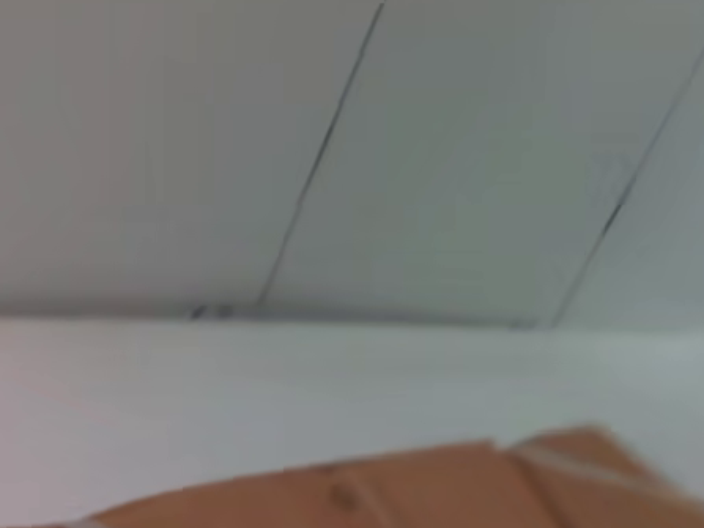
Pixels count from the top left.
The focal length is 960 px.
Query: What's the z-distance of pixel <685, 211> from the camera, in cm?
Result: I'd estimate 109.4 cm.
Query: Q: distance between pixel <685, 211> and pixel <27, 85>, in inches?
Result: roughly 29.8 in
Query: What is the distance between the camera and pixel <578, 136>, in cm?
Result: That's 91.9 cm.
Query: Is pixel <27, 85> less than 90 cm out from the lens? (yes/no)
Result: yes
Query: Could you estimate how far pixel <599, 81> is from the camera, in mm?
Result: It's about 893 mm away.
